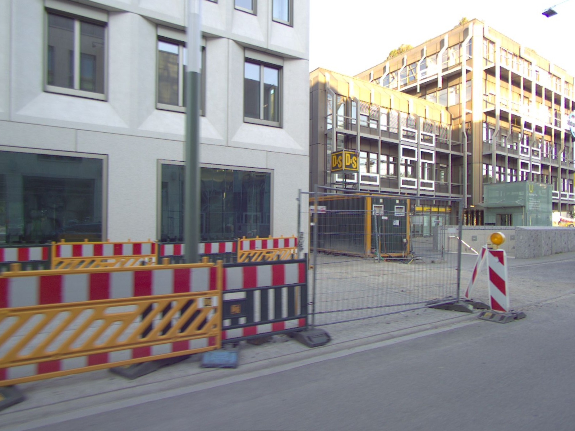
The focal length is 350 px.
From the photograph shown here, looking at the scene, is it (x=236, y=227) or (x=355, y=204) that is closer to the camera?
(x=236, y=227)

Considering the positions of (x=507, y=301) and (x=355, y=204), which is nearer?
(x=507, y=301)

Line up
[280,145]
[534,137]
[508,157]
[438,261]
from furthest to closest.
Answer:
[534,137]
[508,157]
[438,261]
[280,145]

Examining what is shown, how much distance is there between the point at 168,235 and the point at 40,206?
2865 millimetres

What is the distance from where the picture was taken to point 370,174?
30.6 meters

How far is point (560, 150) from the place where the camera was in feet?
157

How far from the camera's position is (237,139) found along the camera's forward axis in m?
10.3

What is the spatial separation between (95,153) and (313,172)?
65.7ft

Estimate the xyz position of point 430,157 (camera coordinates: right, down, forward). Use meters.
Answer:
(13.25, -5.12, 33.60)

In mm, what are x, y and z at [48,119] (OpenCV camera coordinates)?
(-5444, -2109, 7811)

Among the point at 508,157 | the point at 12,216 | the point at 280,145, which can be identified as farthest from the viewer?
the point at 508,157

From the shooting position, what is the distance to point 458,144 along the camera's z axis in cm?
3678

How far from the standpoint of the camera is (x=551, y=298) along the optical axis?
25.5 feet

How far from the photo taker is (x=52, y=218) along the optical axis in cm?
784

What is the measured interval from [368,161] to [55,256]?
29470 mm

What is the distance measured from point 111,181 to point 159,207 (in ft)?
4.22

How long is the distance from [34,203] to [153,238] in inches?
106

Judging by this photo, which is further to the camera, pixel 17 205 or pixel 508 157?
pixel 508 157

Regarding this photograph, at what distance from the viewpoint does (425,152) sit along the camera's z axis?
34.8 m

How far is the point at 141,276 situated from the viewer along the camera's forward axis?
26.4 feet

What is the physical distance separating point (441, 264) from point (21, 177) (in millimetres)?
13343

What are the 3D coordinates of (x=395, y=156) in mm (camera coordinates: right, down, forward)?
(9204, -4858, 30830)

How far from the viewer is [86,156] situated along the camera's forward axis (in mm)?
8130
